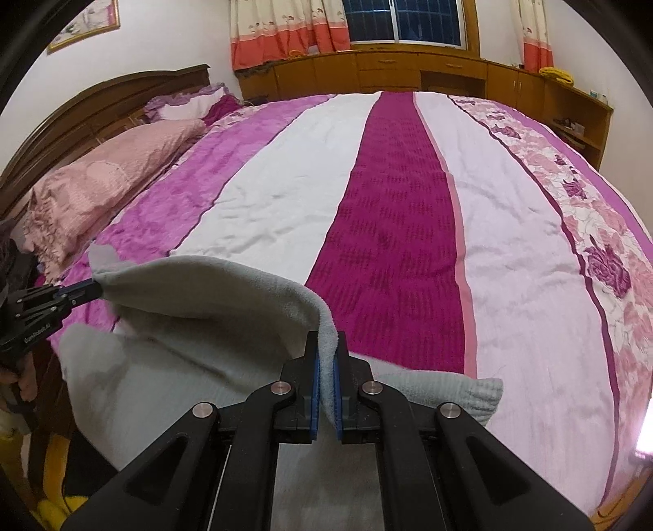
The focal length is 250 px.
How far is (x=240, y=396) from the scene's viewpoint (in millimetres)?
189

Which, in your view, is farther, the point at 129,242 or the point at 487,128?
the point at 487,128

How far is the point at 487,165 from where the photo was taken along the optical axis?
15.67 inches

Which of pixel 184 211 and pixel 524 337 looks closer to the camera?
pixel 524 337

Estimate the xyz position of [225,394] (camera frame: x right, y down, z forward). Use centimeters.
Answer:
(-9.0, 10.7, 19.3)

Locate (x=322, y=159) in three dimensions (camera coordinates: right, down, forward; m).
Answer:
(-0.009, -0.249, 0.508)

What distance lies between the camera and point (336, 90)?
5.833ft

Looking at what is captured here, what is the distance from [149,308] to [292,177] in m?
0.36

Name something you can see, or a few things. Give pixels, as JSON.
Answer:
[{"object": "dark headboard", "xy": [102, 110]}]

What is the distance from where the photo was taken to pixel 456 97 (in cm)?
98.0

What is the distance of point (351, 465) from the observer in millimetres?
145

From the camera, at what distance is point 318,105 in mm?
975

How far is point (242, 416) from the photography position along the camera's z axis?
0.196 ft

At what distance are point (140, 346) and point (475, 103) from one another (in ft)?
4.85

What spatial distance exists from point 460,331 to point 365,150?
452 millimetres

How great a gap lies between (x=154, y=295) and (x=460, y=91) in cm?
247.7

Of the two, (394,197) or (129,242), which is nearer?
(394,197)

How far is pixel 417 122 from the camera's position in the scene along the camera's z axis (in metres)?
0.63
